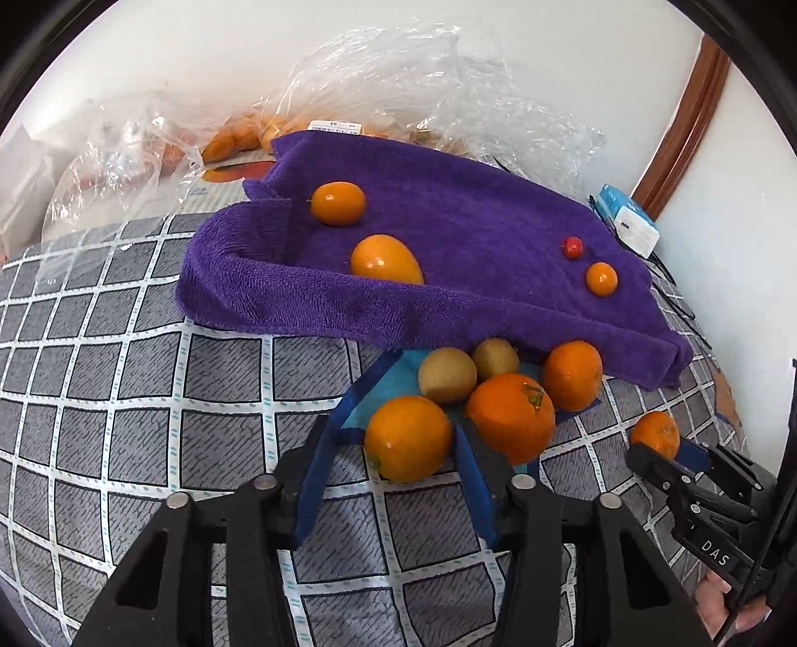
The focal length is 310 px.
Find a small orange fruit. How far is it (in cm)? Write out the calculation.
Pixel: (408, 434)
Endpoints: (364, 438), (452, 438)
Size in pixels = 452 − 364 = 88 px
Physical size ≈ 3.3 cm
Distance = focal length × physical size ÷ size in pixels = 310 × 3.3 ÷ 88 = 11.6 cm
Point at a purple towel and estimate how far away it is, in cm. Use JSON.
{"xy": [485, 234], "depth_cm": 23.4}
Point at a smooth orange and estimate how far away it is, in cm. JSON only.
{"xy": [574, 367], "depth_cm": 13.9}
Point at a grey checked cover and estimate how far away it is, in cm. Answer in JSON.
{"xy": [203, 423], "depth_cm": 10.8}
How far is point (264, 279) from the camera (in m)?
0.12
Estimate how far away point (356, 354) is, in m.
0.15
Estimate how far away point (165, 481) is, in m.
0.09
